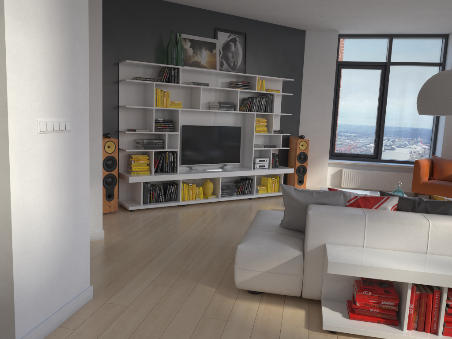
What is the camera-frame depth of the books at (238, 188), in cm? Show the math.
Edges: (238, 179), (237, 195)
Actual size parallel to the image plane ≈ 26.3 cm
Apparent size = √((238 - 237)² + (195 - 179)²) = 16 px
Focal length ≈ 390 px
Depth = focal length · actual size / apparent size = 390 · 26.3 / 16 = 641.1 cm
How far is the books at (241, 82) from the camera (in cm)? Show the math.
Edges: (229, 81), (250, 82)
Actual size parallel to the image plane ≈ 33.8 cm
Apparent size = √((250 - 229)² + (82 - 81)²) = 21 px
Depth = focal length · actual size / apparent size = 390 · 33.8 / 21 = 627.7 cm
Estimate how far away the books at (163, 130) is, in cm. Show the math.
Edges: (154, 130), (174, 130)
Actual size parallel to the image plane ≈ 29.3 cm
Apparent size = 174 - 154 = 20 px
Depth = focal length · actual size / apparent size = 390 · 29.3 / 20 = 571.4 cm
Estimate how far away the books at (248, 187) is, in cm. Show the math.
Edges: (248, 179), (247, 194)
Actual size parallel to the image plane ≈ 24.9 cm
Apparent size = √((248 - 247)² + (194 - 179)²) = 15 px
Depth = focal length · actual size / apparent size = 390 · 24.9 / 15 = 647.4 cm
